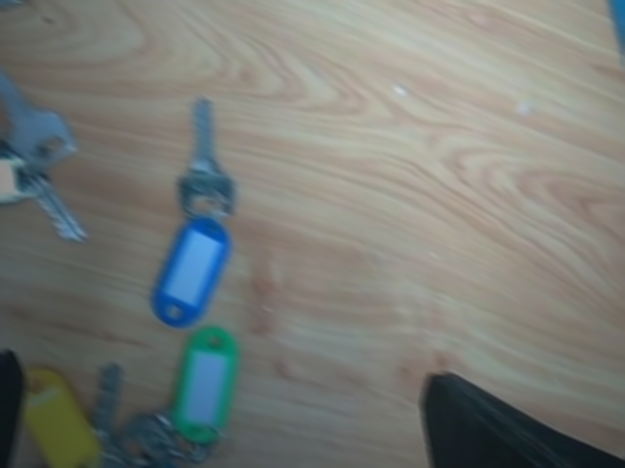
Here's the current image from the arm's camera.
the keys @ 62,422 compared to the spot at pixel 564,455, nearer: The spot at pixel 564,455
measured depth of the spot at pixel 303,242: 329 mm
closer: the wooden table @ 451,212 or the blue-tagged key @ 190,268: The blue-tagged key
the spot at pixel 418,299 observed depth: 345 mm
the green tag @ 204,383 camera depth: 302 mm
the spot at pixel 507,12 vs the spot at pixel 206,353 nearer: The spot at pixel 206,353
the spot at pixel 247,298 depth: 318 mm
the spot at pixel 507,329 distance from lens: 358 mm
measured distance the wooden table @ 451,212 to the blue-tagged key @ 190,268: 129 mm
